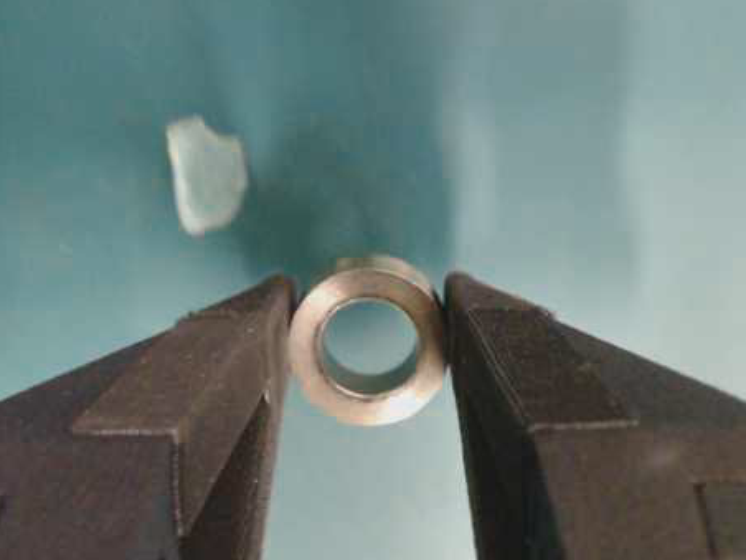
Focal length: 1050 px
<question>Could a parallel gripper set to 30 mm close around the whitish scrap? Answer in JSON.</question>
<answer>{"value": true}</answer>
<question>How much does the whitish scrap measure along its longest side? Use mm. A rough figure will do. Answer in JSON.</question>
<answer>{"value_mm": 19}</answer>
